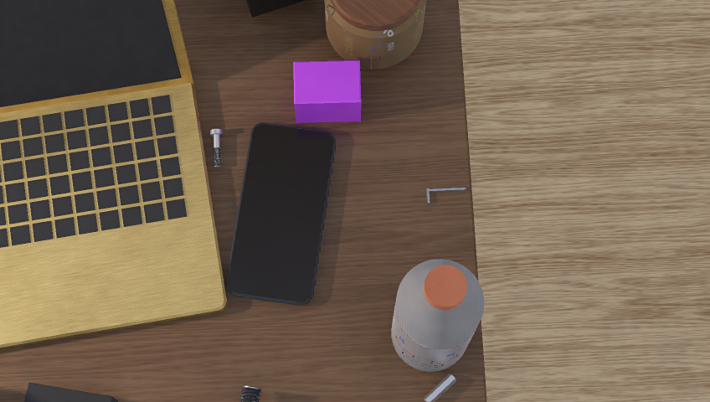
Query: What is the distance between the bolt at x=217, y=136 and the block at x=327, y=91, measured point to point (centimetres)? A rough figure will do. Just the number.
Result: 11
Query: What is the distance between the hex key at x=441, y=190 and the surface at x=115, y=291, measured point to point (centimetres)? A rough figure will do. Just the number.
Result: 29
Query: What is the distance between the surface at x=394, y=261 and the surface at x=285, y=193, measured point to point (centimetres)? A rough figure will do. Just the number.
Result: 11
Query: What is the distance between the surface at x=620, y=400 and the surface at x=403, y=1, measured point to point (centimetres)? A rough figure will do. Just the number.
Result: 110
Query: What is the distance between the surface at x=70, y=12 and the surface at x=608, y=359, measured point to point (centimetres)? A rough figure will do. Just the number.
Result: 121
